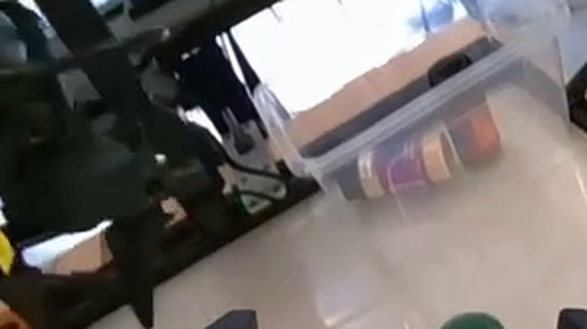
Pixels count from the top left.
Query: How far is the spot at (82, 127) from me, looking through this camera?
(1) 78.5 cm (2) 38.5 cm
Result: (2)
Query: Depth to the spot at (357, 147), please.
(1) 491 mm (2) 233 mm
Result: (1)
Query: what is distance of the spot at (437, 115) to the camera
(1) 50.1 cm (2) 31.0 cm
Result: (1)
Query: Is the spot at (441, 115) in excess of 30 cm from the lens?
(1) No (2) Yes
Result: (2)
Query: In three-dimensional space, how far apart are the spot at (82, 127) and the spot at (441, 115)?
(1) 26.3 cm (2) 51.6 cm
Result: (1)
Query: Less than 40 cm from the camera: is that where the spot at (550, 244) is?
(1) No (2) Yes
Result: (1)
